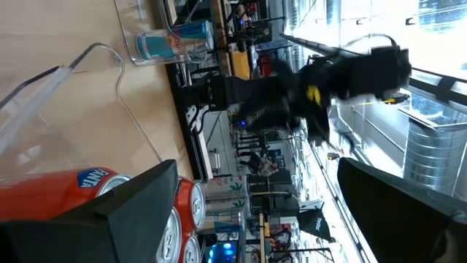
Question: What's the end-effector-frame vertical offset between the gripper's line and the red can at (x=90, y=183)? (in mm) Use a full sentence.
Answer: In end-effector coordinates, the vertical delta from the gripper's pointing axis to the red can at (x=90, y=183) is 12 millimeters down.

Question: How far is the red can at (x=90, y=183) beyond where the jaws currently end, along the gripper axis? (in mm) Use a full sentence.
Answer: Along where the gripper points, the separation between its tips and the red can at (x=90, y=183) is 10 millimeters.

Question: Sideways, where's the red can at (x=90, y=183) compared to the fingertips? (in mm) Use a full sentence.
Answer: Laterally, the red can at (x=90, y=183) lies away from the gripper tips by 85 millimeters to the left.

